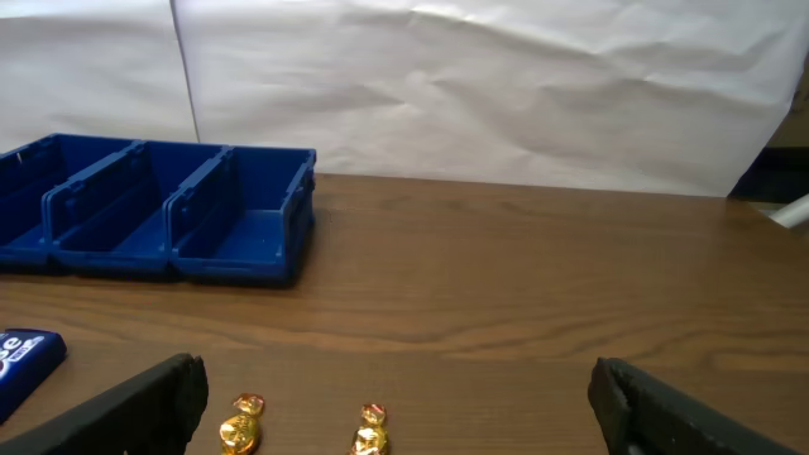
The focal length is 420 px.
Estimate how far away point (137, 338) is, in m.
0.32
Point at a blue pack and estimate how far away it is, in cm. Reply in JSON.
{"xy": [32, 348], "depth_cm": 27.3}
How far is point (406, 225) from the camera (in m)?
0.50
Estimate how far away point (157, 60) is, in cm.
52.8
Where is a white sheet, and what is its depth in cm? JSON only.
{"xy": [585, 94], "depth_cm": 55.5}
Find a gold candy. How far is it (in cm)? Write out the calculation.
Position in the image: (240, 430)
Endpoints: (224, 423), (259, 426)
Size in the image = √((259 - 224)² + (426 - 423)²) = 35 px
True size ≈ 2.0 cm
Distance from the camera = focal length × true size / size in the image = 420 × 2.0 / 35 = 24.0 cm
